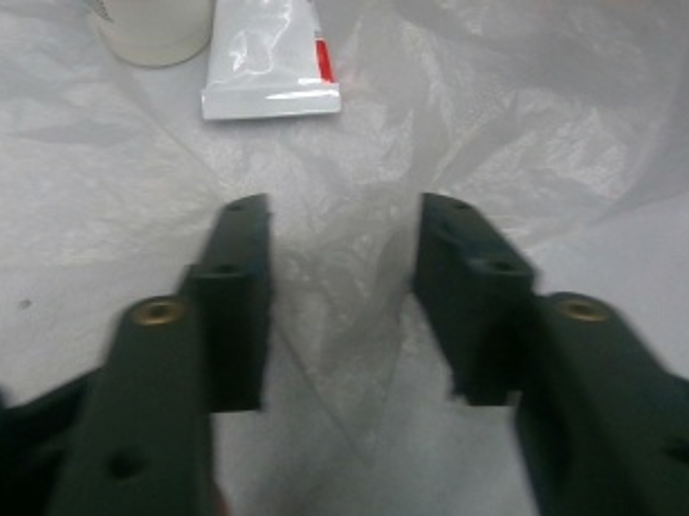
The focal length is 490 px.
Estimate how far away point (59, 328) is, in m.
0.100
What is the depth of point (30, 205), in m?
0.112
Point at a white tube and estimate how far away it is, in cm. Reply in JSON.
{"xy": [270, 59], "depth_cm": 12.4}
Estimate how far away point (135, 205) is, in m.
0.112
